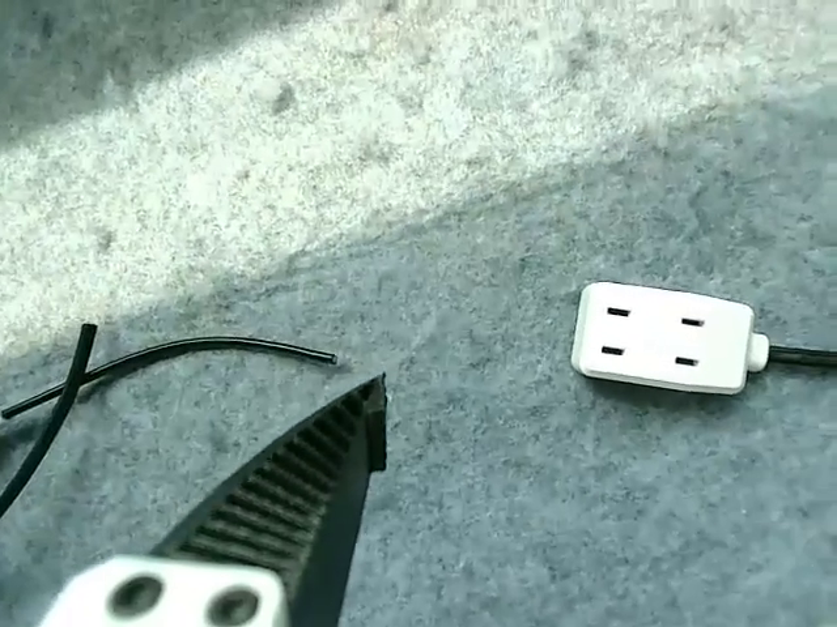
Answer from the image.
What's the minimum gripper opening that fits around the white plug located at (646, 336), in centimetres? Around 3 centimetres across.
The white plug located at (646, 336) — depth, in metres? The camera is 0.18 metres from the white plug located at (646, 336).
